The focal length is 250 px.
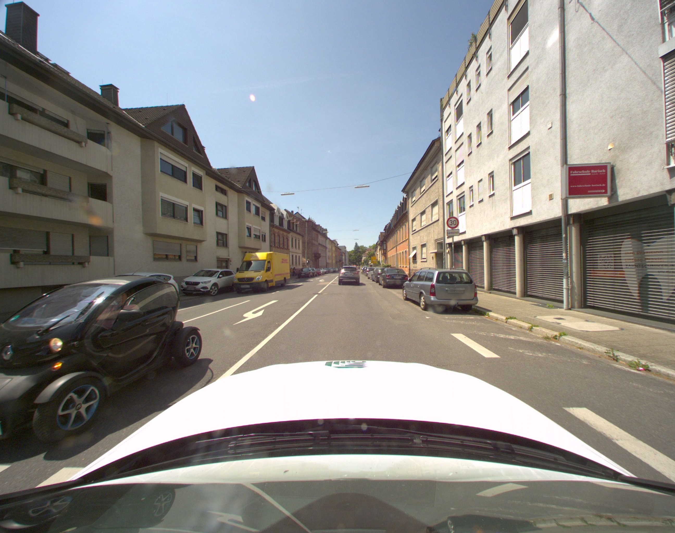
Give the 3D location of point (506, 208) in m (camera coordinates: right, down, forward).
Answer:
(6.72, -2.29, 10.35)

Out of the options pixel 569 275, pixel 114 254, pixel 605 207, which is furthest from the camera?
pixel 114 254

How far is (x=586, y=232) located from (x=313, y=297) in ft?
32.8

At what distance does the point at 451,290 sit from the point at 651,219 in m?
4.59

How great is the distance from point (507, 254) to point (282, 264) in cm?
1521

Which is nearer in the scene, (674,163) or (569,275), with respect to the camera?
(674,163)

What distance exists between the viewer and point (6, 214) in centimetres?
929

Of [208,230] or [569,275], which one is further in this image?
[208,230]

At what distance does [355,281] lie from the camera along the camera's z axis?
2037cm

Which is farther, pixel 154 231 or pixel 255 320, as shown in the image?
pixel 154 231

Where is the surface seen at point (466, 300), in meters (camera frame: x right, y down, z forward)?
(3.94, 1.11, 8.02)

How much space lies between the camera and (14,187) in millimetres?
9401

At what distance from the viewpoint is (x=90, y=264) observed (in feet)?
39.5

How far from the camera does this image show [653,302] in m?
5.64

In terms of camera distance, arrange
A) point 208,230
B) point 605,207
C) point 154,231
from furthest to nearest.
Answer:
point 208,230 → point 154,231 → point 605,207

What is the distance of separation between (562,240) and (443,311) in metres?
3.94

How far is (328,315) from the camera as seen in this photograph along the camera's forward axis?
25.9ft

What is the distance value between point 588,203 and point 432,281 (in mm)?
4450

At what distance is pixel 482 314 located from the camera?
8062 mm

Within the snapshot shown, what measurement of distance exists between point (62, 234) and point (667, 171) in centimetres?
2106

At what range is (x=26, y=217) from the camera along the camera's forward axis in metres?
10.2

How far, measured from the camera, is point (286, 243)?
142ft

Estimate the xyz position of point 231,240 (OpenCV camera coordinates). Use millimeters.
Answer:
(-11196, -2472, 25560)
